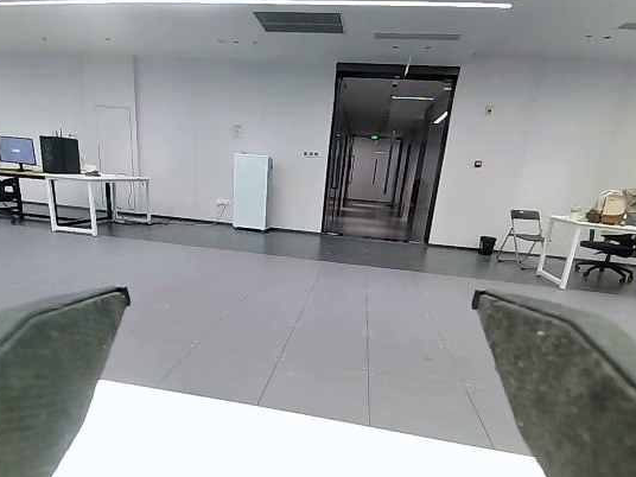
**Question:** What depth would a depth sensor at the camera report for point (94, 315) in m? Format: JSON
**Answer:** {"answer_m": 0.077}

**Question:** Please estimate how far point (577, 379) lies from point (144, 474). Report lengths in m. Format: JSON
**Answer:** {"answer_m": 0.360}

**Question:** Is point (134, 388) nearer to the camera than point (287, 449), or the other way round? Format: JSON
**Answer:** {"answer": "point (287, 449)"}

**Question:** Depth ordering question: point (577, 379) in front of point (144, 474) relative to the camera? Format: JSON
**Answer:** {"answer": true}

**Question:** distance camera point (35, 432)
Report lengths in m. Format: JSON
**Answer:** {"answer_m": 0.057}

